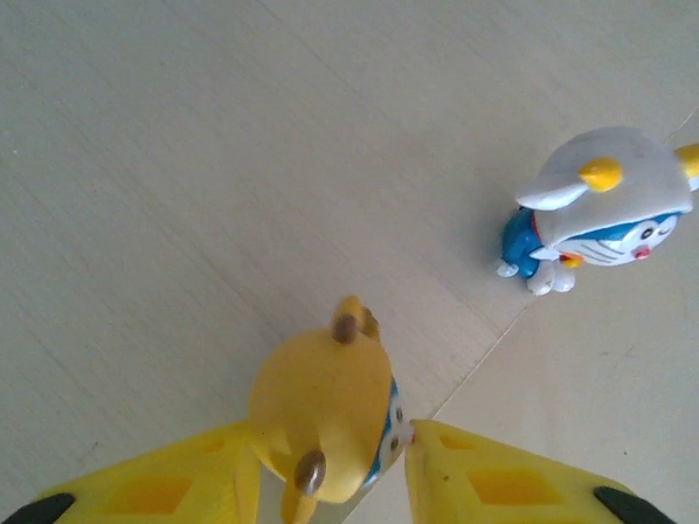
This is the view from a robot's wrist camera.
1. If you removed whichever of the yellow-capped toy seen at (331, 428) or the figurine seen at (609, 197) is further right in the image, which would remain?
The yellow-capped toy.
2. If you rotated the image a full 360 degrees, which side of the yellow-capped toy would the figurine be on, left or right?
Right.
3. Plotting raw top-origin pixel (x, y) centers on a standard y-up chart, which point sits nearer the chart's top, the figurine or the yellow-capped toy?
The yellow-capped toy.
